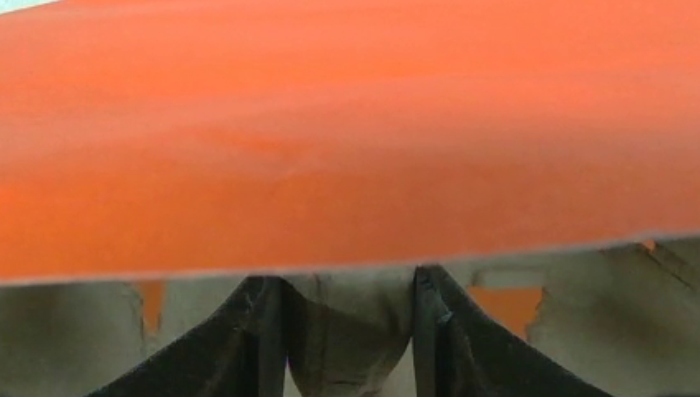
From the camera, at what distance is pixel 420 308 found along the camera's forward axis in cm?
12.2

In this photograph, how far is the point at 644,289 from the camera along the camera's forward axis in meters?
0.16

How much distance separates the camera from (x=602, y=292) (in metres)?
0.16

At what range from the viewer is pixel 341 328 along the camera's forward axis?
13.4 cm

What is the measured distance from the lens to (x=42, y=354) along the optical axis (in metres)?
0.17

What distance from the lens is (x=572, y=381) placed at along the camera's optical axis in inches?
3.28

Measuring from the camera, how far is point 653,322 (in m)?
0.16

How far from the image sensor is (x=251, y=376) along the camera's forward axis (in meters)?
0.09

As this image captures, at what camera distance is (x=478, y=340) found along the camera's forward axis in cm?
9.7

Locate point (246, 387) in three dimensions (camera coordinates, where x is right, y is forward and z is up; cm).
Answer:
(-1.3, 8.8, -2.3)
